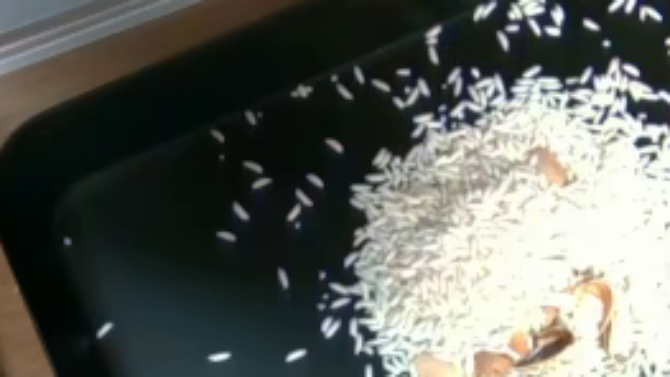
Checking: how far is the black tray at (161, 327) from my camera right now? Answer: around 26 centimeters
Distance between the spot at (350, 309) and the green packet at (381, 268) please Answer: green packet not found
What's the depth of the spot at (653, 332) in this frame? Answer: around 27 centimeters
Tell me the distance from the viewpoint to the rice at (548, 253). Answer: around 27 centimeters
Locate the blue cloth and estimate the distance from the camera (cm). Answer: can't see any blue cloth
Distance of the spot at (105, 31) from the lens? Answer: around 28 centimeters
